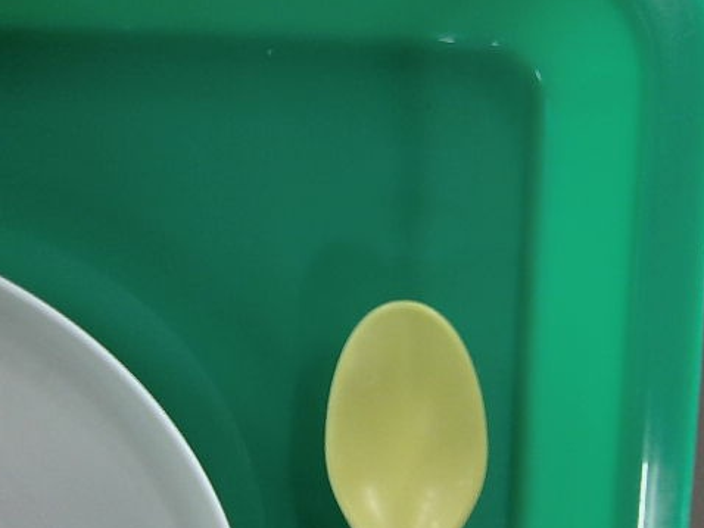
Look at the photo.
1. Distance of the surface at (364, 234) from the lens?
Around 159 millimetres.
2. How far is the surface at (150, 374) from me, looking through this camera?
Around 159 millimetres.
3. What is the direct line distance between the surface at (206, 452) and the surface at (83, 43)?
Around 96 millimetres.
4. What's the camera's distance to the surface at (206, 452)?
Around 161 millimetres.
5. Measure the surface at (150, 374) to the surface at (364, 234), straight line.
Around 59 millimetres.
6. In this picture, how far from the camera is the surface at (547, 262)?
Around 157 millimetres.
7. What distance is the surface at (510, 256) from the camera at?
Around 160 millimetres.
